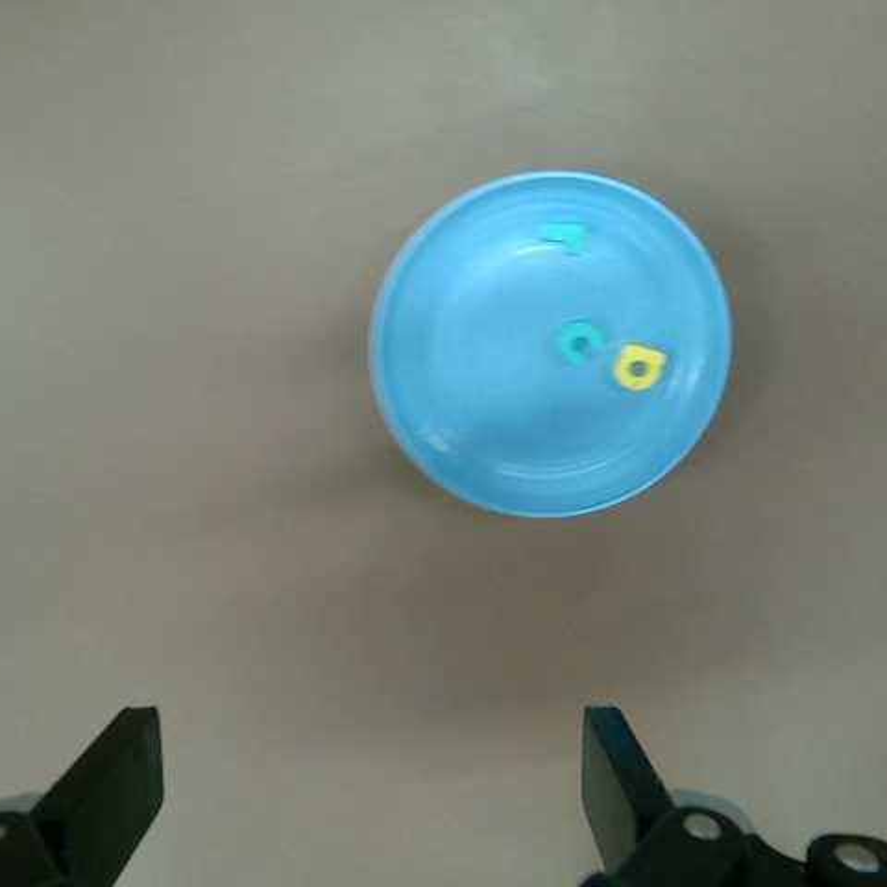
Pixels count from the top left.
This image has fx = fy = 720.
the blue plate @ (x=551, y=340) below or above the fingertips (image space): above
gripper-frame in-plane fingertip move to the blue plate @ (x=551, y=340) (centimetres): right: 9, up: 10
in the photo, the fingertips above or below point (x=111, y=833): above
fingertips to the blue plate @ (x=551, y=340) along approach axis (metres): 0.26
